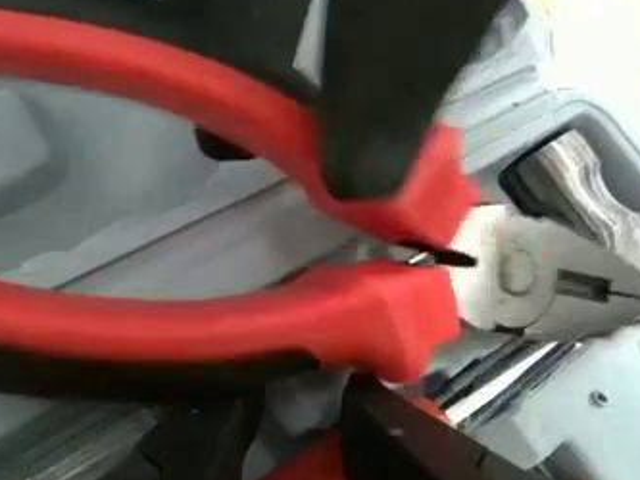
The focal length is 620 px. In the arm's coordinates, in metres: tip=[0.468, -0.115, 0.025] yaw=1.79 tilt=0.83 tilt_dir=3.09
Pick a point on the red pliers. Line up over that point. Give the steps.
Red pliers: at (195, 310)
Where the gripper would land: (289, 408)
Error right in the image ≈ -0.022 m
Error up in the image ≈ 0.008 m
Image right, in the arm's axes = (cos(yaw), sin(yaw)) = (cos(1.79), sin(1.79)) = (-0.217, 0.976)
Image up, in the arm's axes = (-sin(yaw), cos(yaw)) = (-0.976, -0.217)
Move = error right × image right + error up × image up = -0.022 × (-0.217, 0.976) + 0.008 × (-0.976, -0.217) = (-0.003, -0.023) m
Target = tip + move = (0.468, -0.115) + (-0.003, -0.023) = (0.465, -0.138) m
Distance to move = √((-0.003)² + (-0.023)²) = 0.023 m
Lined up already (within 0.02 m)? 0.023 ≥ 0.02, so no
